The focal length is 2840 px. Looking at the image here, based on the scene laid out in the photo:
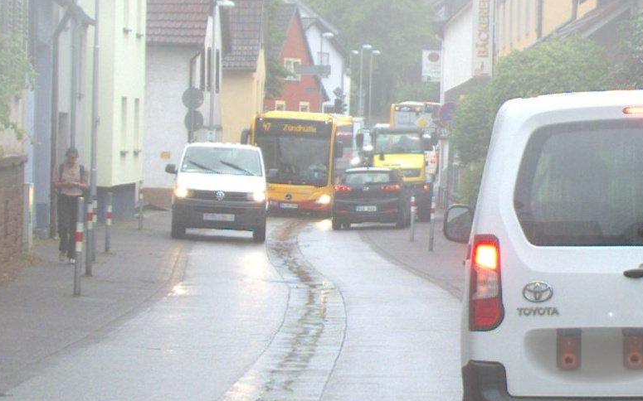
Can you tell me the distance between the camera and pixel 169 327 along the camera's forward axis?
24953 mm

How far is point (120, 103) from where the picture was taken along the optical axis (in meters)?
63.3

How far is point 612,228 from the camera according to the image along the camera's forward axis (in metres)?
11.9

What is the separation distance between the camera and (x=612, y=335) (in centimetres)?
1189

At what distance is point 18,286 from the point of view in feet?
98.9
